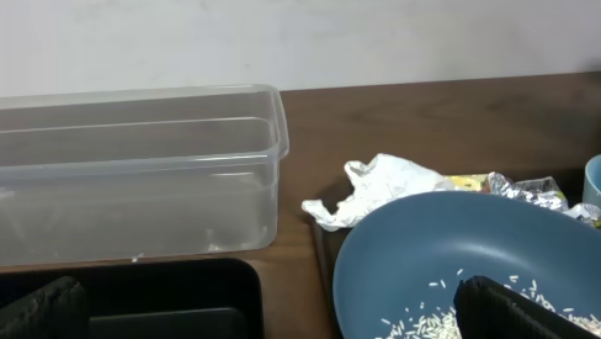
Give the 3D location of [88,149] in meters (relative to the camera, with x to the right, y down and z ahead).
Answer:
(-0.221, -0.020, 0.398)

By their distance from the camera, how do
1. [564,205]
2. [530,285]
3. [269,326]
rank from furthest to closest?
[564,205]
[530,285]
[269,326]

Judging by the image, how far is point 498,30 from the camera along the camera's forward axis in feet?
2.029

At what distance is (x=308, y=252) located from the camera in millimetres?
334

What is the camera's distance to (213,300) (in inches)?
10.97

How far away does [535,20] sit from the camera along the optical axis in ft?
2.025

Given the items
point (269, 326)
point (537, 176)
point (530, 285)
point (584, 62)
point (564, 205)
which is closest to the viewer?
point (269, 326)

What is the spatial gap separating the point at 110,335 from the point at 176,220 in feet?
0.299

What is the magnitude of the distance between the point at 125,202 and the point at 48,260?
0.318 feet

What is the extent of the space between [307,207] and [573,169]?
294mm

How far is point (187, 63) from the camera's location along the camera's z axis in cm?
57.8

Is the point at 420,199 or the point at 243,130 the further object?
the point at 243,130

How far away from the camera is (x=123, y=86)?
1.908ft

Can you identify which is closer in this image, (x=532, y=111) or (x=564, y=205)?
(x=564, y=205)

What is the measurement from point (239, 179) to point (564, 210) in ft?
0.855

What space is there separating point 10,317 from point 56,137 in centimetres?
37.6

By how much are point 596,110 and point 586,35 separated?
15.9 centimetres

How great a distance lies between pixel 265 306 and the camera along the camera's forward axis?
0.944ft

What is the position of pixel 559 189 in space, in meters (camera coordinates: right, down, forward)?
(0.252, 0.019, 0.408)

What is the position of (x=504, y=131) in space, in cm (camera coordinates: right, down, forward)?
(25.1, -4.8, 51.2)

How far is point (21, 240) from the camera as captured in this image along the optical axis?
30.4 cm

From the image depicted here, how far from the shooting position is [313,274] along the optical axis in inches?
12.39

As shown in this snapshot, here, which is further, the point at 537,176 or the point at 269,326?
the point at 537,176
